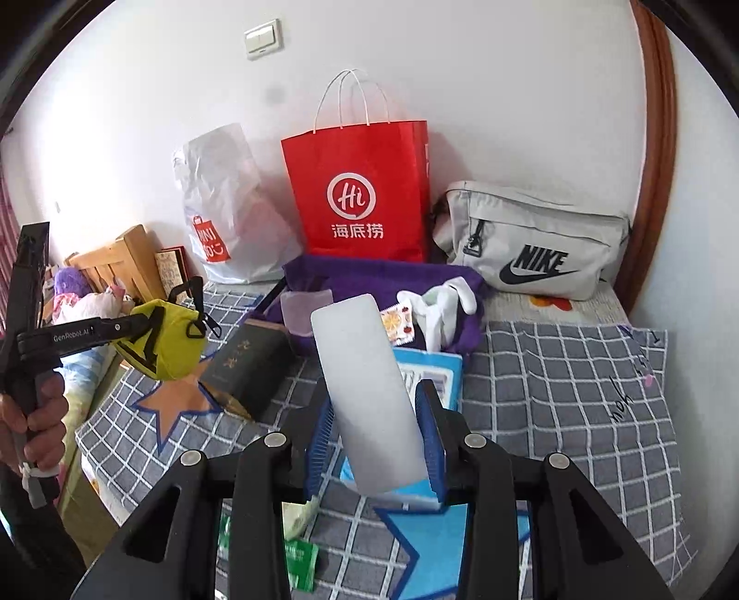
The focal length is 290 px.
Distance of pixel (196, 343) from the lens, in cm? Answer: roughly 20.1 cm
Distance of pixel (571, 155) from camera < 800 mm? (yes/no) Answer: yes
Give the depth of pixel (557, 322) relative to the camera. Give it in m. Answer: roughly 0.390 m
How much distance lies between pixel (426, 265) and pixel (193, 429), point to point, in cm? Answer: roughly 44.7 cm
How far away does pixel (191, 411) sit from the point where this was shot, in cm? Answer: roughly 33.0 cm
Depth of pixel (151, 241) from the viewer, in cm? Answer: roughly 77.2 cm
